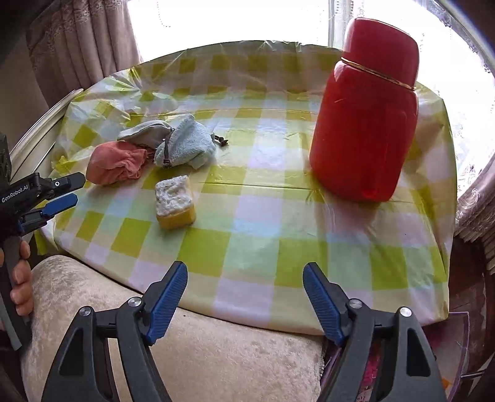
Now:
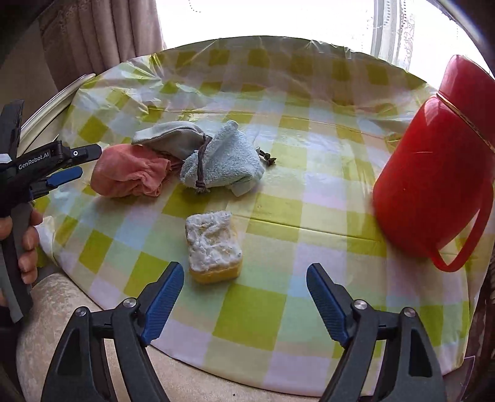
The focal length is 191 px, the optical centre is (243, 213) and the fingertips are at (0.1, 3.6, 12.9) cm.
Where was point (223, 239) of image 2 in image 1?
[180, 194]
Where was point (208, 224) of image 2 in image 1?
[170, 185]
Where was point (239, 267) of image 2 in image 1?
[192, 213]
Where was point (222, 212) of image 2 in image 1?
[181, 177]
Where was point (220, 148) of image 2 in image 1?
[181, 136]
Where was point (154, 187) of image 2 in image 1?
[135, 171]
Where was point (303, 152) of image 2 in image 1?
[254, 133]
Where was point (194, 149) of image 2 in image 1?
[163, 138]
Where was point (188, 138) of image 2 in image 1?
[159, 132]
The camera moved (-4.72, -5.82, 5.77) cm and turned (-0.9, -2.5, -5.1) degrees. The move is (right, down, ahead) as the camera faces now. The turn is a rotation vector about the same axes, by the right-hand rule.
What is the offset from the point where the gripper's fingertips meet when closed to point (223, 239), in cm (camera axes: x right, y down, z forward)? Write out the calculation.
Same point in image 1: (180, 194)
Lens distortion: small
With the camera's turn undone = (180, 194) rotated by (0.9, 2.5, 5.1) degrees = (191, 186)
Shift in y = 186 − 239 = -53 px
Pixels from centre = 186 − 213 = -27 px
Depth = (focal length × move down − pixels from centre × move ahead) ÷ shift = (191 × (-5.82) − (-27) × 5.77) ÷ (-53) = (-1111.62 − (-155.79)) ÷ (-53) = -955.83 ÷ (-53) = 18.0 cm
Right of the camera = (x − centre x) × depth ÷ focal length = (223 − 243) × 18.0 ÷ 191 = -1.9 cm
Down from the camera = (y − centre y) × depth ÷ focal length = (239 − 213) × 18.0 ÷ 191 = 2.5 cm
Offset = (right, down, depth) − fingertips = (-1.9, 2.5, 18.0) − (0.1, 3.6, 12.9) = (-2.0, -1.1, 5.1) cm
Between the fingers? no
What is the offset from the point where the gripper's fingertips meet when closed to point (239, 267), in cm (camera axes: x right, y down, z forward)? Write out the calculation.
Same point in image 1: (192, 213)
Lens distortion: small
With the camera's turn undone = (192, 213) rotated by (0.9, 2.5, 5.1) degrees = (201, 206)
Shift in y = 206 − 267 = -61 px
Pixels from centre = 206 − 213 = -7 px
Depth = (focal length × move down − pixels from centre × move ahead) ÷ shift = (191 × (-5.82) − (-7) × 5.77) ÷ (-61) = (-1111.62 − (-40.39)) ÷ (-61) = -1071.23 ÷ (-61) = 17.6 cm
Right of the camera ≈ -0.4 cm
Down from the camera ≈ 5.1 cm
Offset = (right, down, depth) − fingertips = (-0.4, 5.1, 17.6) − (0.1, 3.6, 12.9) = (-0.5, 1.5, 4.7) cm
Between the fingers? no
